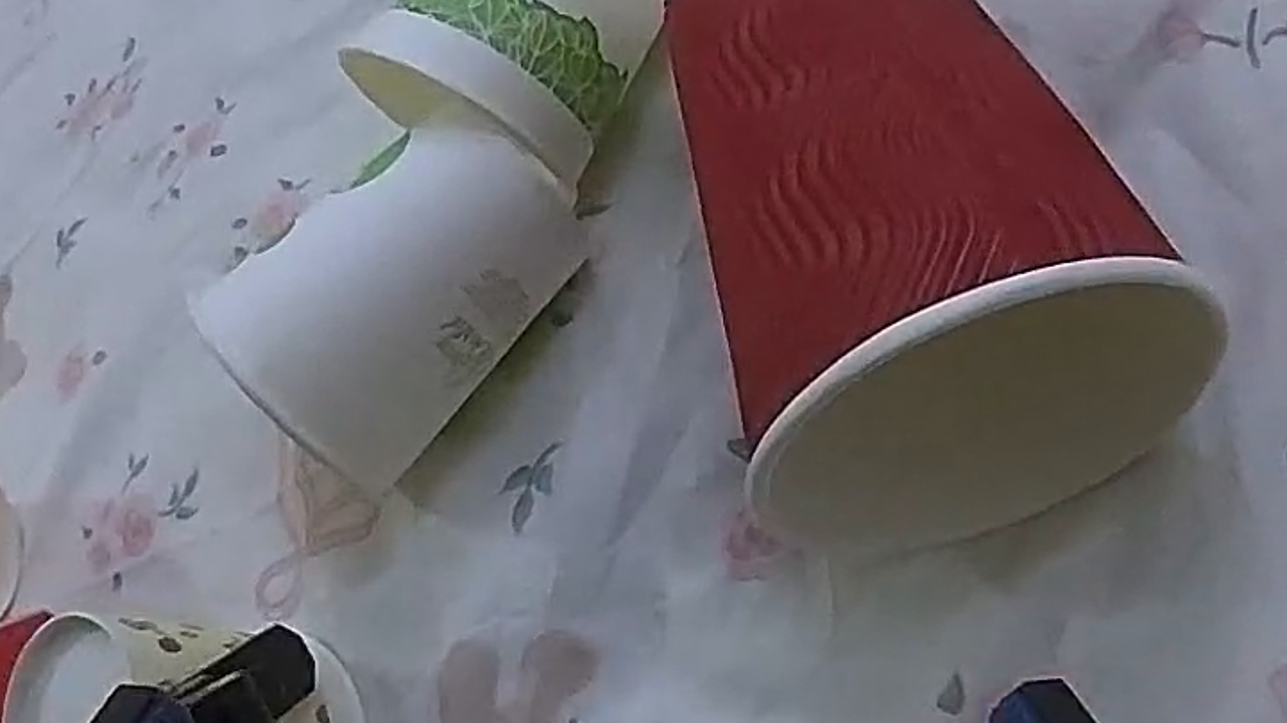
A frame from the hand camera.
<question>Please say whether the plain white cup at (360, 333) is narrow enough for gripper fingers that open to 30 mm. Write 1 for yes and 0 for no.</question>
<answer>0</answer>
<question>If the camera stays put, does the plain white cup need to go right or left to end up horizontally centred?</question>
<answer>Right.</answer>
